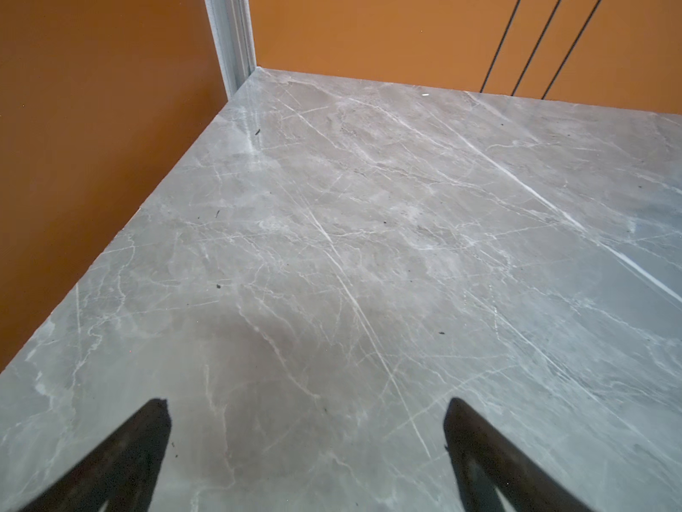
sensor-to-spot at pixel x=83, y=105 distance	215 millimetres
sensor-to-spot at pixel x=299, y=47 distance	398 millimetres
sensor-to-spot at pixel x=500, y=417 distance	183 millimetres
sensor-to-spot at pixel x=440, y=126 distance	355 millimetres
